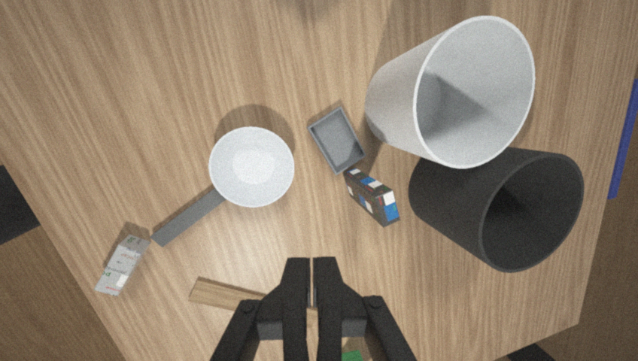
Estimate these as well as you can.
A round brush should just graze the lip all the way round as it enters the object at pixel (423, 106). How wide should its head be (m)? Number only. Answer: 0.11
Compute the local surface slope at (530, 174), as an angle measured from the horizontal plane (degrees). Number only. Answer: 90
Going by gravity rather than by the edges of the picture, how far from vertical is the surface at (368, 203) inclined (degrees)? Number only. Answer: 0
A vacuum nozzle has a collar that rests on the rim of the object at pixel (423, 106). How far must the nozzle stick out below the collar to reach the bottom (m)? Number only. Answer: 0.10
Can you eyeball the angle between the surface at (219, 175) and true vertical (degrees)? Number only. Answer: 41
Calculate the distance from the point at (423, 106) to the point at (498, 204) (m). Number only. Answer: 0.17
